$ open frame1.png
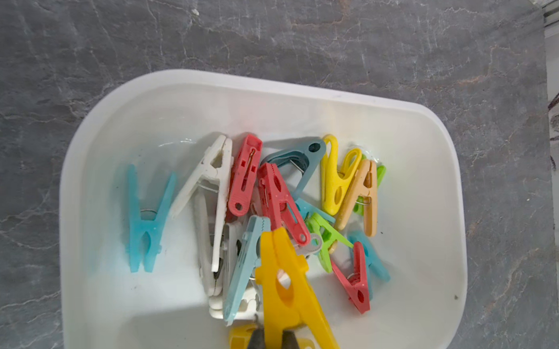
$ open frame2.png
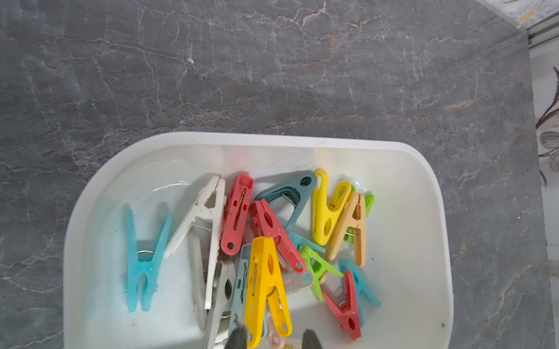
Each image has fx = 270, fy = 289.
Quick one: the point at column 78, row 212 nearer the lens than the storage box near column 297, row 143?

yes

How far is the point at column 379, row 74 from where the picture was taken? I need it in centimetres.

29.9

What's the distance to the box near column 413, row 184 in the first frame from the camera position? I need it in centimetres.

22.6

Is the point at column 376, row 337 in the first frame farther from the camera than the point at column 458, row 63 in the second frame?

no

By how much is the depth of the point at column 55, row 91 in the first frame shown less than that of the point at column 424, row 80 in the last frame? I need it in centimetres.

19.5

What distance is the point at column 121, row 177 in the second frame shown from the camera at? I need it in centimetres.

11.5

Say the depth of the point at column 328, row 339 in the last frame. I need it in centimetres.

22.0

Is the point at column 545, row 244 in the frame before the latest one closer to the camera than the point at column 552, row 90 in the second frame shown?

yes

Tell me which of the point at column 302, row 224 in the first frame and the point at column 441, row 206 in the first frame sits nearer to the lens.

point at column 302, row 224 in the first frame

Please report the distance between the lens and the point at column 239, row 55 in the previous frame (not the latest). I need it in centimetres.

19.9

